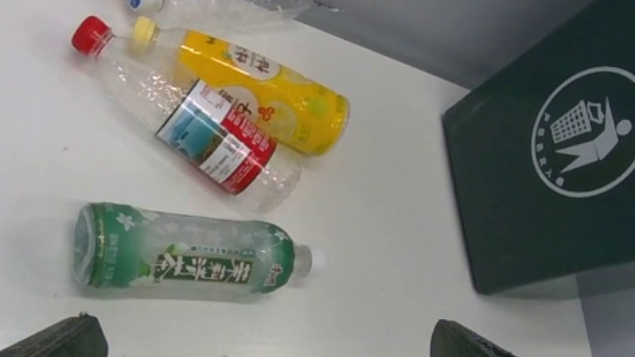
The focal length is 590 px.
- the bottle located at (194, 119) forward distance from tips along the approach axis: 0.326 m
- the bottle located at (194, 119) offset from gripper (L/R): 0.075 m to the left
